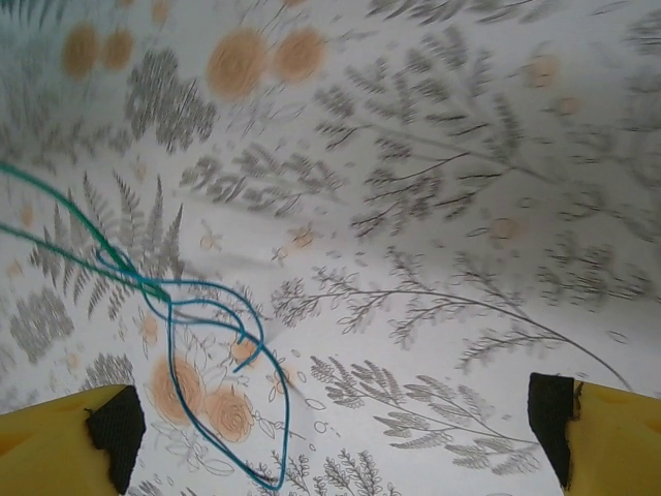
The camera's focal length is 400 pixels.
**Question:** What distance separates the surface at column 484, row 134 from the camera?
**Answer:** Approximately 175 mm.

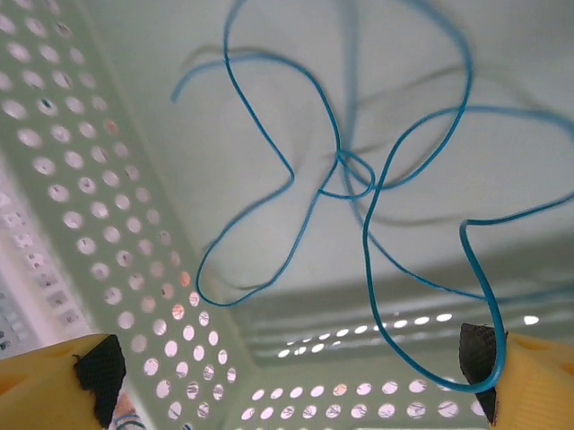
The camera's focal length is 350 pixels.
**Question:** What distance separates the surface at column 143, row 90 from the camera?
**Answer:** Approximately 213 mm.

